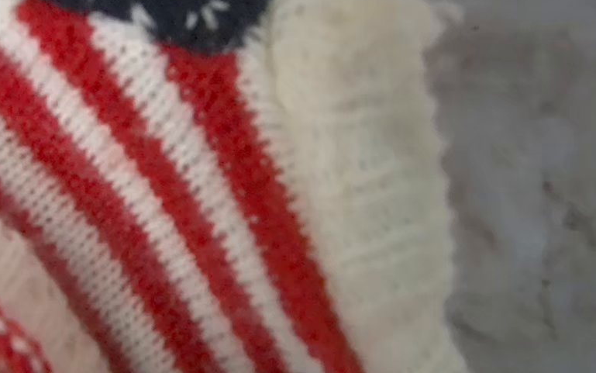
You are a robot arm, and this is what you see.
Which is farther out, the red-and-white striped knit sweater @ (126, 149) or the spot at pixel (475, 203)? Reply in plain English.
As for the red-and-white striped knit sweater @ (126, 149) and the spot at pixel (475, 203), the farther away is the spot at pixel (475, 203).
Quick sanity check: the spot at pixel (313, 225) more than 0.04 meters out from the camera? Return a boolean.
true
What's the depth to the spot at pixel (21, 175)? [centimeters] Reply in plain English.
In this image, the depth of the spot at pixel (21, 175) is roughly 8.4 centimeters.
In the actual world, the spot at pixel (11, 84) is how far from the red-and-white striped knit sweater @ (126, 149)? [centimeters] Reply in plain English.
The segment joining the spot at pixel (11, 84) and the red-and-white striped knit sweater @ (126, 149) has a length of 2.4 centimeters.
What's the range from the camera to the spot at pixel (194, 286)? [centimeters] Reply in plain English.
The depth of the spot at pixel (194, 286) is 9.4 centimeters.
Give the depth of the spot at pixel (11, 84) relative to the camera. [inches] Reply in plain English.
From the lens, the spot at pixel (11, 84) is about 3.3 inches away.
